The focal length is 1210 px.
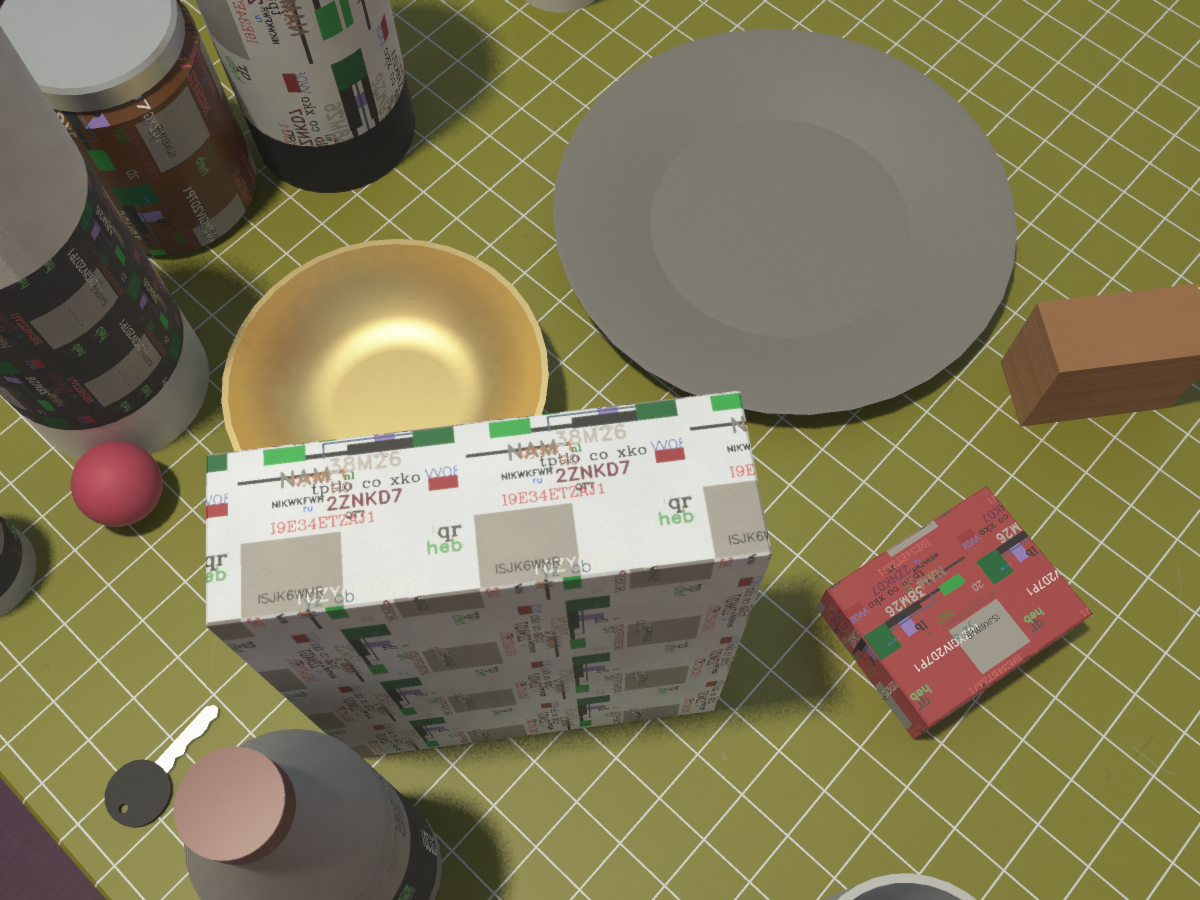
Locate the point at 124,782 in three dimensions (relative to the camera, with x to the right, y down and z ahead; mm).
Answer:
(-206, 144, 526)

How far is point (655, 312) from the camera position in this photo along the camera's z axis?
2.003 feet

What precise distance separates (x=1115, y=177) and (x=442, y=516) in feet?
1.558

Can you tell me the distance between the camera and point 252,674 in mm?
548

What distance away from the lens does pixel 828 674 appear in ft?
1.792

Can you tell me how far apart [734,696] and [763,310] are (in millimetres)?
198

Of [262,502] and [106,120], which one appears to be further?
[106,120]

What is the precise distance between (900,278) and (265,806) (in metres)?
0.427

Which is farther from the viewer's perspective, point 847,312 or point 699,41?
point 699,41

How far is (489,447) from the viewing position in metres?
0.358

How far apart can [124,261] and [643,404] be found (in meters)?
0.260

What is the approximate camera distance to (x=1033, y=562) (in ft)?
1.757

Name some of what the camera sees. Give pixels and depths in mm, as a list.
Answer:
- jar (141, 112): 542 mm
- plate (785, 221): 640 mm

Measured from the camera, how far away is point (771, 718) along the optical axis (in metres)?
0.538

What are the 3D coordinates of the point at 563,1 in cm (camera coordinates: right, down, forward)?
(-2.1, -25.7, 69.6)

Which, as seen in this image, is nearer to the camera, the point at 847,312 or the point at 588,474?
the point at 588,474

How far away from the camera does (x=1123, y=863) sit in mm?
512

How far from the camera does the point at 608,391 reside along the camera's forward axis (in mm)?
605
